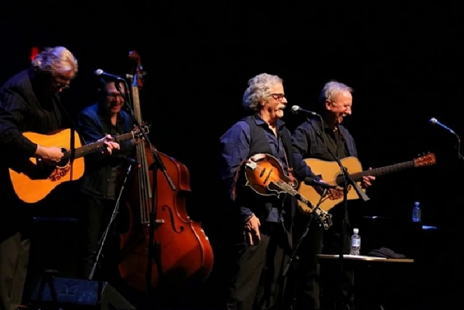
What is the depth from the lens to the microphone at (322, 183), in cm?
941.4
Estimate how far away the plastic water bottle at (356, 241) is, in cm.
1030.5
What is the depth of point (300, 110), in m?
8.750
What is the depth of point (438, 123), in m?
9.422
